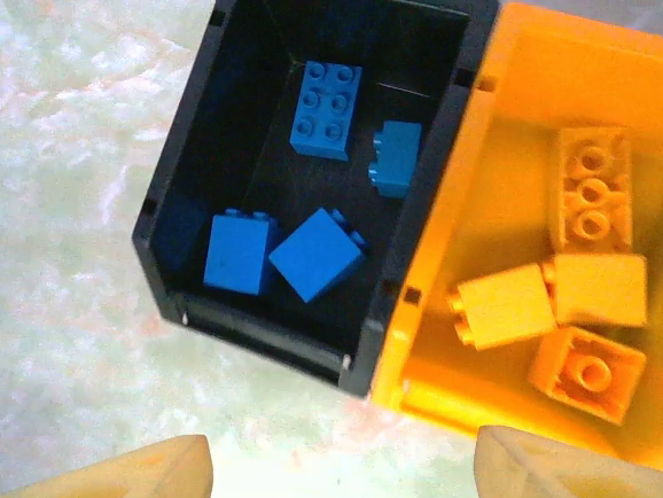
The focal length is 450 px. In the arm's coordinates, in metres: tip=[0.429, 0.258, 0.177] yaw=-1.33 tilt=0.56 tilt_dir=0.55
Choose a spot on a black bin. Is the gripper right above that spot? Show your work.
Black bin: pixel (229, 157)
Going straight down, the gripper lands at: (387, 380)
Offset right in the picture ≈ -0.081 m
Offset up in the picture ≈ 0.116 m
Picture right, in the arm's axes = (cos(yaw), sin(yaw)) = (cos(-1.33), sin(-1.33)) = (0.238, -0.971)
Picture up, in the arm's axes = (-sin(yaw), cos(yaw)) = (0.971, 0.238)
Move = offset right × picture right + offset up × picture up = -0.081 × (0.238, -0.971) + 0.116 × (0.971, 0.238) = (0.093, 0.106) m
Goal = tip + move = (0.429, 0.258) + (0.093, 0.106) = (0.522, 0.364) m
Distance to move = √(0.093² + 0.106²) = 0.141 m
Lined up (within 0.02 m)? 0.141 ≥ 0.02, so no
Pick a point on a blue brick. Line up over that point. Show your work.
Blue brick: pixel (242, 243)
Going straight down, the gripper lands at: (387, 380)
Offset right in the picture ≈ -0.075 m
Offset up in the picture ≈ 0.070 m
Picture right, in the arm's axes = (cos(yaw), sin(yaw)) = (cos(-1.33), sin(-1.33)) = (0.238, -0.971)
Picture up, in the arm's axes = (-sin(yaw), cos(yaw)) = (0.971, 0.238)
Move = offset right × picture right + offset up × picture up = -0.075 × (0.238, -0.971) + 0.070 × (0.971, 0.238) = (0.050, 0.089) m
Goal = tip + move = (0.429, 0.258) + (0.050, 0.089) = (0.479, 0.347) m
Distance to move = √(0.050² + 0.089²) = 0.102 m
Lined up to begin with (within 0.02 m)? 0.102 ≥ 0.02, so no
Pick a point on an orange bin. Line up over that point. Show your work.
Orange bin: pixel (558, 71)
Going straight down, the gripper lands at: (387, 380)
Offset right in the picture ≈ 0.080 m
Offset up in the picture ≈ 0.132 m
Picture right, in the arm's axes = (cos(yaw), sin(yaw)) = (cos(-1.33), sin(-1.33)) = (0.238, -0.971)
Picture up, in the arm's axes = (-sin(yaw), cos(yaw)) = (0.971, 0.238)
Move = offset right × picture right + offset up × picture up = 0.080 × (0.238, -0.971) + 0.132 × (0.971, 0.238) = (0.147, -0.046) m
Goal = tip + move = (0.429, 0.258) + (0.147, -0.046) = (0.576, 0.212) m
Distance to move = √(0.147² + (-0.046)²) = 0.154 m
Lined up to begin with (within 0.02 m)? 0.154 ≥ 0.02, so no
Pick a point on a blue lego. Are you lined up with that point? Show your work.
Blue lego: pixel (324, 115)
Going straight down, the gripper lands at: (387, 380)
Offset right in the picture ≈ -0.031 m
Offset up in the picture ≈ 0.141 m
Picture right, in the arm's axes = (cos(yaw), sin(yaw)) = (cos(-1.33), sin(-1.33)) = (0.238, -0.971)
Picture up, in the arm's axes = (-sin(yaw), cos(yaw)) = (0.971, 0.238)
Move = offset right × picture right + offset up × picture up = -0.031 × (0.238, -0.971) + 0.141 × (0.971, 0.238) = (0.130, 0.064) m
Goal = tip + move = (0.429, 0.258) + (0.130, 0.064) = (0.559, 0.322) m
Distance to move = √(0.130² + 0.064²) = 0.145 m
Lined up (within 0.02 m)? 0.145 ≥ 0.02, so no
